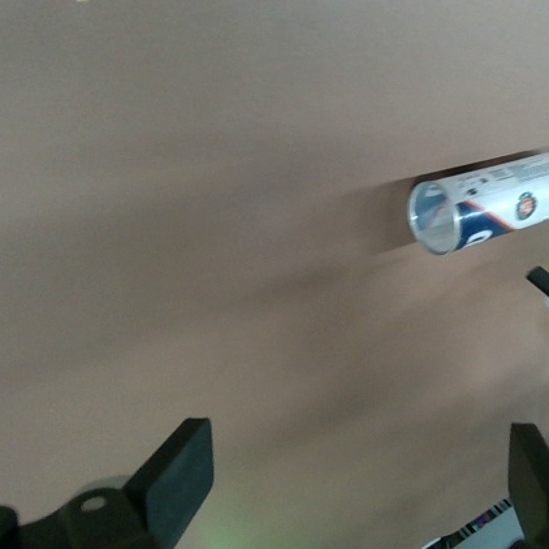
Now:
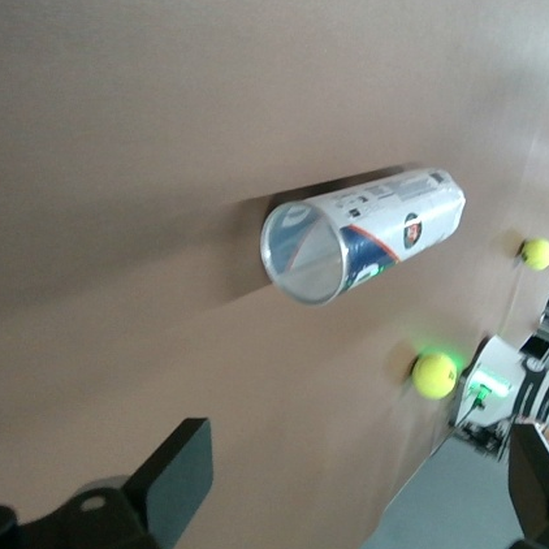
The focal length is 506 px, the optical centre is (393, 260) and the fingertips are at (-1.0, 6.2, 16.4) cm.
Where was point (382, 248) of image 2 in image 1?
[492, 219]
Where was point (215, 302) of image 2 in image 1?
[376, 249]
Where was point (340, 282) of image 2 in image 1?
[454, 242]
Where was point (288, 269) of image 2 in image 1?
[427, 228]
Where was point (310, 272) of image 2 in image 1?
[440, 232]
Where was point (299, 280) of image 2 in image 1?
[433, 237]
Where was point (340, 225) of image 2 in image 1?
[456, 201]
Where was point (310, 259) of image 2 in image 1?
[443, 222]
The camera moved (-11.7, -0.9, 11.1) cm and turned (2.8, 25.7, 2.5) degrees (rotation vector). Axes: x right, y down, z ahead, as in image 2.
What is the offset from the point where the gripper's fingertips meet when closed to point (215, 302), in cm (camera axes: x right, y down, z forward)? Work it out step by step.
In image 1: (376, 249)
Lens distortion: small
With the camera's turn undone = (376, 249) rotated by (-2.8, -25.7, -2.5) degrees = (128, 281)
Shift in x = 128 - 215 = -87 px
Pixels from centre = 128 - 393 = -265 px
Depth = (focal length * move right - pixels from centre * move ahead) / shift = (506 * (-11.7) - (-265) * 11.1) / (-87) = (-5920.2 - (-2941.5)) / (-87) = -2978.7 / (-87) = 34.2 cm
Right of the camera = (x - centre x) * depth / focal length = (215 - 393) * 34.2 / 506 = -12.0 cm
Down from the camera = (y - centre y) * depth / focal length = (302 - 260) * 34.2 / 506 = 2.8 cm
Offset = (right, down, depth) - fingertips = (-12.0, 2.8, 34.2) - (-1.0, 6.2, 16.4) = (-11.0, -3.4, 17.8) cm
Between the fingers? no
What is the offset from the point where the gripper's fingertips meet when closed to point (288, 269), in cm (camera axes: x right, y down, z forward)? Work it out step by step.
In image 1: (427, 228)
Lens distortion: small
With the camera's turn undone = (427, 228) rotated by (-2.8, -25.7, -2.5) degrees = (189, 255)
Shift in x = 189 - 288 = -99 px
Pixels from centre = 189 - 393 = -204 px
Depth = (focal length * move right - pixels from centre * move ahead) / shift = (506 * (-11.7) - (-204) * 11.1) / (-99) = (-5920.2 - (-2264.4)) / (-99) = -3655.8 / (-99) = 36.9 cm
Right of the camera = (x - centre x) * depth / focal length = (288 - 393) * 36.9 / 506 = -7.7 cm
Down from the camera = (y - centre y) * depth / focal length = (269 - 260) * 36.9 / 506 = 0.7 cm
Offset = (right, down, depth) - fingertips = (-7.7, 0.7, 36.9) - (-1.0, 6.2, 16.4) = (-6.7, -5.5, 20.5) cm
Between the fingers? no
